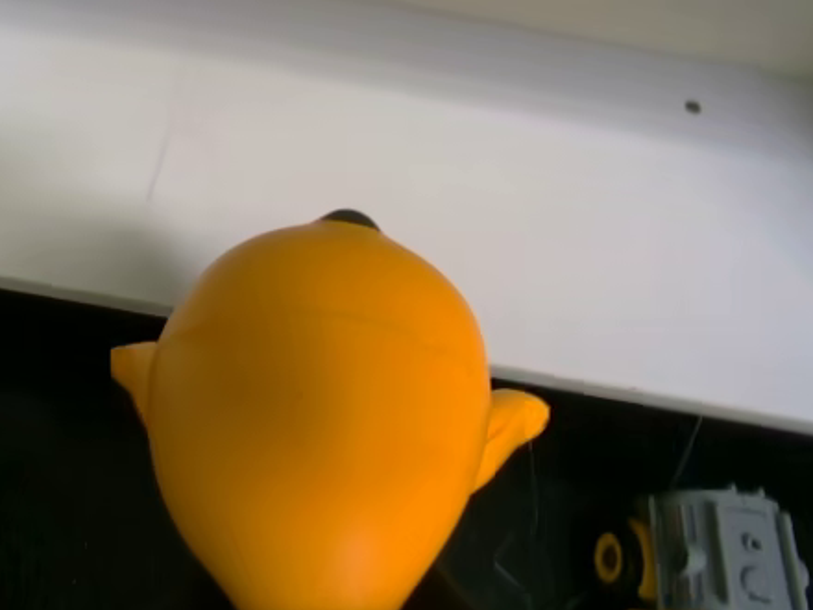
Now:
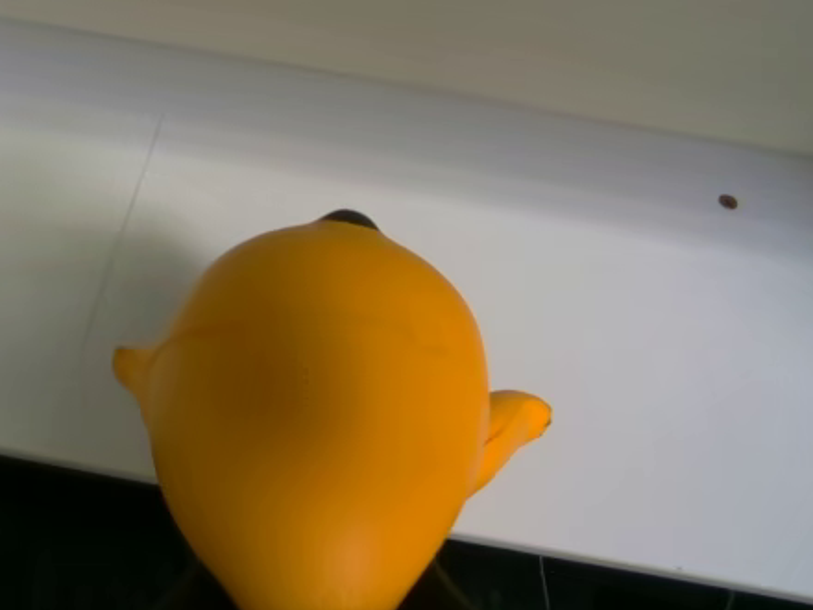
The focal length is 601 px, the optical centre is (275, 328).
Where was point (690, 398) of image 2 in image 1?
[656, 266]
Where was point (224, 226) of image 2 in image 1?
[260, 125]
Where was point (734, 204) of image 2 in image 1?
[698, 109]
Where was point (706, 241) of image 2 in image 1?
[678, 141]
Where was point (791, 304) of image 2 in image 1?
[748, 193]
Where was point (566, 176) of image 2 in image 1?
[558, 86]
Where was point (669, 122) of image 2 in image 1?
[651, 40]
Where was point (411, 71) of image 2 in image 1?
out of view
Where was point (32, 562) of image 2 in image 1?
[90, 424]
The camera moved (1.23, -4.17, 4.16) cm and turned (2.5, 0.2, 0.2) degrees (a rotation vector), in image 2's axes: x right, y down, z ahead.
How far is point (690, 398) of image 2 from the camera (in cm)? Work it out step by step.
In image 1: (656, 266)
Lens distortion: small
Without the rotation = (656, 266) rotated by (-2.5, -0.2, -0.2) degrees = (652, 291)
Parallax in y = 291 - 398 = -107 px
Pixels from centre = 291 - 328 = -37 px
Depth = (focal length * move down - pixels from centre * move ahead) / parallax = (601 * (-4.17) - (-37) * 4.16) / (-107) = (-2506.17 - (-153.92)) / (-107) = -2352.25 / (-107) = 22.0 cm
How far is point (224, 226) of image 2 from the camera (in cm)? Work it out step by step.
In image 1: (260, 125)
Lens distortion: small
Without the rotation = (260, 125) rotated by (-2.5, -0.2, -0.2) degrees = (257, 154)
Parallax in y = 154 - 226 = -72 px
Pixels from centre = 154 - 328 = -174 px
Depth = (focal length * move down - pixels from centre * move ahead) / parallax = (601 * (-4.17) - (-174) * 4.16) / (-72) = (-2506.17 - (-723.84)) / (-72) = -1782.33 / (-72) = 24.8 cm
